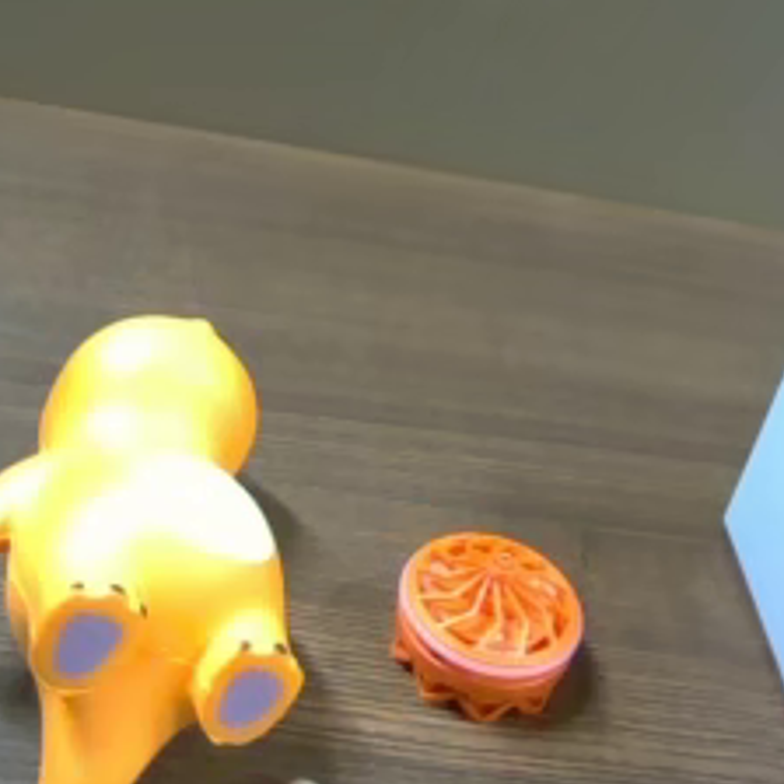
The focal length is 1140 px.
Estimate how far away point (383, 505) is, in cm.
37.8
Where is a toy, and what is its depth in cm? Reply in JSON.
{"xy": [120, 516], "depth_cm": 25.1}
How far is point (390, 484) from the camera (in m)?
0.390
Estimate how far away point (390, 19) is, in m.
0.591
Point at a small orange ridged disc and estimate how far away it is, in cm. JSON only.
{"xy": [488, 642], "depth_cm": 30.3}
